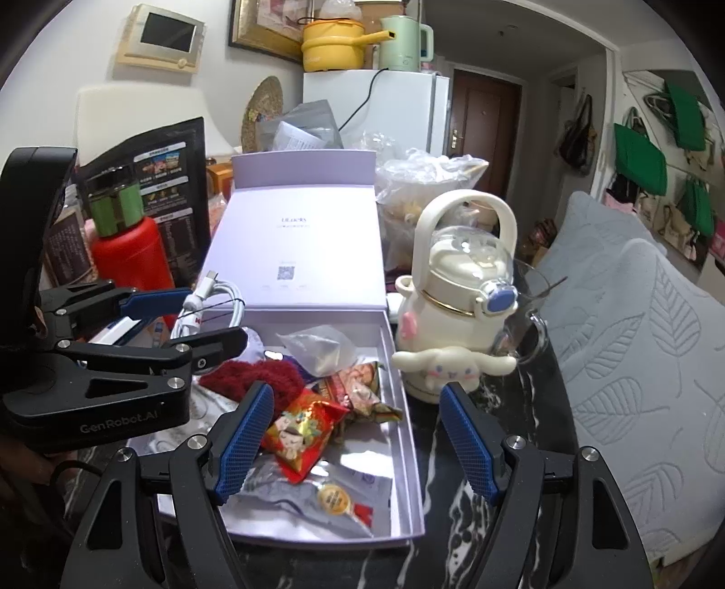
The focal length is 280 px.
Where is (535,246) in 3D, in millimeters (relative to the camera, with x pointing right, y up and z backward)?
(1449, 513, -1891)

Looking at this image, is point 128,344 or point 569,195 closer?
point 128,344

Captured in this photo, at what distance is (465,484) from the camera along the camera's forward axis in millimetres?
197

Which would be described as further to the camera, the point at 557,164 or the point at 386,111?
the point at 557,164

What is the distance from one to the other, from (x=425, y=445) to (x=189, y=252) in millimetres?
407

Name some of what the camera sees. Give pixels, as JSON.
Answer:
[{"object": "fuzzy red cloth", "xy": [259, 374]}]

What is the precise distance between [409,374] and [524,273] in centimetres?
18.6

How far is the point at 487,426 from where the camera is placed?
8.4 cm

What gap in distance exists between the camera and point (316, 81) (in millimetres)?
727

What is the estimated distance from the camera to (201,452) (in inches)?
2.74

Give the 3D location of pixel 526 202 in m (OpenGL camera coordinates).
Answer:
(1.937, 1.224, -2.594)

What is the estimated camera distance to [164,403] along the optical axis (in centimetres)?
8.2

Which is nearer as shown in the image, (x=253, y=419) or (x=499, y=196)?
(x=253, y=419)

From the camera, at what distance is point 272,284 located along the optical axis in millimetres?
300

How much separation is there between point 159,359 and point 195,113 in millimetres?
652

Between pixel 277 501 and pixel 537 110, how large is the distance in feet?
12.164

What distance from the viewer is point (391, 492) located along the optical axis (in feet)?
0.609

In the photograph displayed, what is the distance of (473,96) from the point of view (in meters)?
2.531
